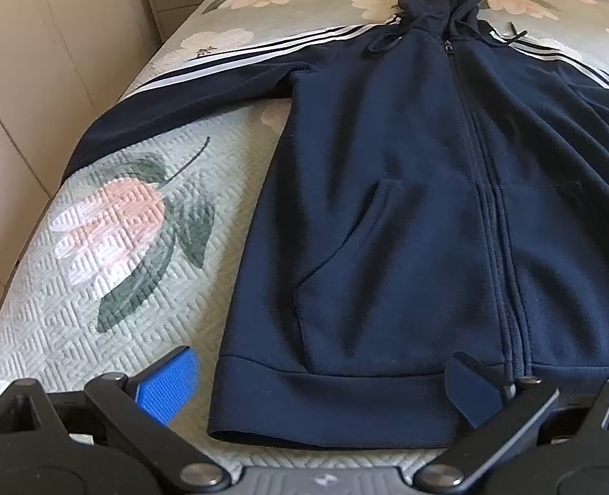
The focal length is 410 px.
Comparing how far the surface at (69, 254) and the surface at (391, 372) are from the camera, the farther is the surface at (69, 254).
The camera is separated from the surface at (217, 179) by 17.7 inches.
Measured from the camera, the farther of the surface at (436, 46) and the surface at (596, 109) is the surface at (436, 46).
Between the surface at (435, 385) and the surface at (448, 203), the object deeper in the scene is the surface at (448, 203).
